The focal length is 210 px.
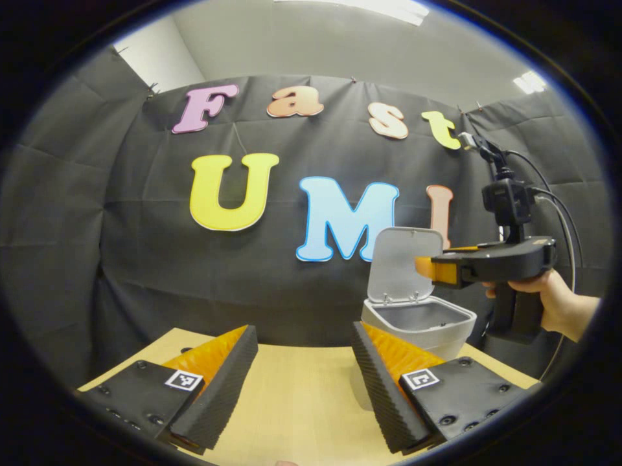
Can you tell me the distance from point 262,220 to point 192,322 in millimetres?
558

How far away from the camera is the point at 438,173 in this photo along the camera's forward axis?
0.821 meters

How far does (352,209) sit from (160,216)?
777 mm

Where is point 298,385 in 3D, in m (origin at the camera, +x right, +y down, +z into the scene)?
(-0.029, 0.492, 0.438)

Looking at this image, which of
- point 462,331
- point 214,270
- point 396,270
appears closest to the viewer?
point 462,331

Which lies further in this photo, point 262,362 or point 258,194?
point 258,194

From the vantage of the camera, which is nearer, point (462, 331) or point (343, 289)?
point (462, 331)

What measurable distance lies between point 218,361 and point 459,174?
120.1cm

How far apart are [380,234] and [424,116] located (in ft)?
3.100

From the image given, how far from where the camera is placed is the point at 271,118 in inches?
30.74

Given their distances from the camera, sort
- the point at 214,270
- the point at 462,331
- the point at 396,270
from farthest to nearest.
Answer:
1. the point at 214,270
2. the point at 396,270
3. the point at 462,331

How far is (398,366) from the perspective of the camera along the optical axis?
80 millimetres

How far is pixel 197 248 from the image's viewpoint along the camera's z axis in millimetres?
691

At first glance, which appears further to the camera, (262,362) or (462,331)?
(262,362)

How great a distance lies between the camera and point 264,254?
2.323 ft

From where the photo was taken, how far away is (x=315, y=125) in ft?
2.577

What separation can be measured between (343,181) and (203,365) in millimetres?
779

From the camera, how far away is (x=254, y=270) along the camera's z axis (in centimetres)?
70.0

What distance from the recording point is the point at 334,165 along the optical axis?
30.41 inches

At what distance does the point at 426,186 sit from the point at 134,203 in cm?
132.0

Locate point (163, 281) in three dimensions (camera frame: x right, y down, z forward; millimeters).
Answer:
(-598, 220, 668)

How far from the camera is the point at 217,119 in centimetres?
76.4

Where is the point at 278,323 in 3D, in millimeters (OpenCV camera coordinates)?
(-118, 379, 693)
